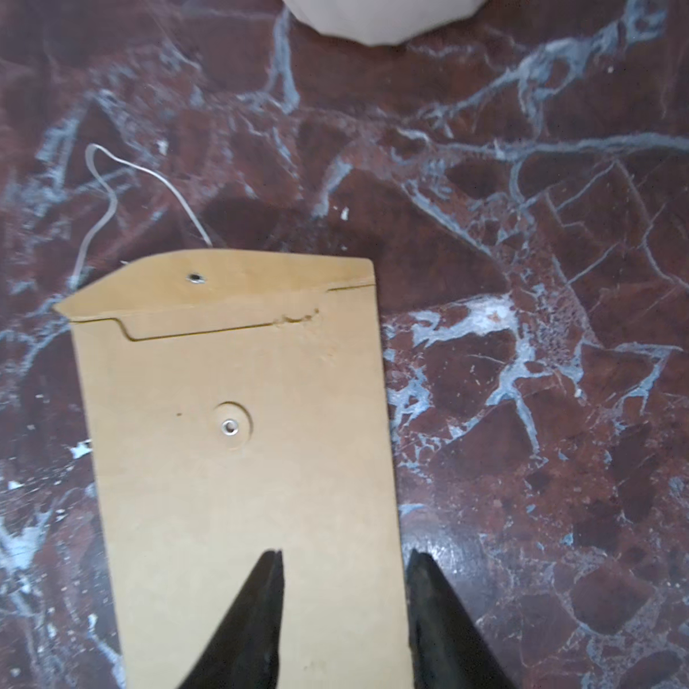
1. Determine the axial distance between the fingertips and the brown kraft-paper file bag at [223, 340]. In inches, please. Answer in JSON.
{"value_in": 4.9}
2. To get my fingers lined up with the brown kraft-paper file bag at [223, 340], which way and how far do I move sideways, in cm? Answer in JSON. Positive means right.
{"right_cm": -6.6}
